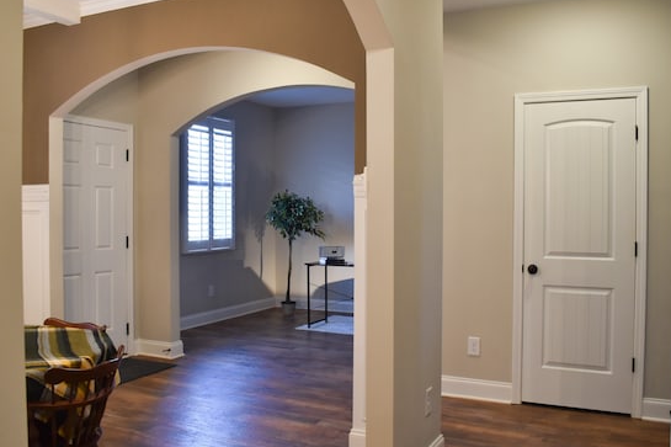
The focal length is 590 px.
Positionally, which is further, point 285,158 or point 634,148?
point 285,158

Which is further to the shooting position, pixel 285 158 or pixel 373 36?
pixel 285 158

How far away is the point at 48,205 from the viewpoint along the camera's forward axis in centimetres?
469

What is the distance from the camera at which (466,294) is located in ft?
14.2

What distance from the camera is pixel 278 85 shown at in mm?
4883

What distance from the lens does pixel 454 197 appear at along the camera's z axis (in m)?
4.37

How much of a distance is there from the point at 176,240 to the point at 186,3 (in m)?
2.23

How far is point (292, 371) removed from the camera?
501cm

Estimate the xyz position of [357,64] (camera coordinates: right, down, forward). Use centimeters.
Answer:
(13, -95, 353)

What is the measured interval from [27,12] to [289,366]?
11.1ft

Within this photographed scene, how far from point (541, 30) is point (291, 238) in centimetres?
444

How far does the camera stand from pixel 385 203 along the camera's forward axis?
2.60 m

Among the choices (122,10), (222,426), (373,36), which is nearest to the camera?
(373,36)

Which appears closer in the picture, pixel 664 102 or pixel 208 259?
pixel 664 102

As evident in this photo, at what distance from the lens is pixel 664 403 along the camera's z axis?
12.7ft

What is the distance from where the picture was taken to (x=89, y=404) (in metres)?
2.27

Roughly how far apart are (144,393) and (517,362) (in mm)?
2708

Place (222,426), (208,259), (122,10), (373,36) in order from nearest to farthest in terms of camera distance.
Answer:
(373,36)
(222,426)
(122,10)
(208,259)

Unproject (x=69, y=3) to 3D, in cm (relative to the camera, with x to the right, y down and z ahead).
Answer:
(-198, -164, 438)

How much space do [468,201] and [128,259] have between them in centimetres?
316

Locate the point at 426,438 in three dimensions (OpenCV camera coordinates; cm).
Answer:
(46, 110, 305)

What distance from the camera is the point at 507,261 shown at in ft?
13.9

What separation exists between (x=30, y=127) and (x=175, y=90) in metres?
1.26
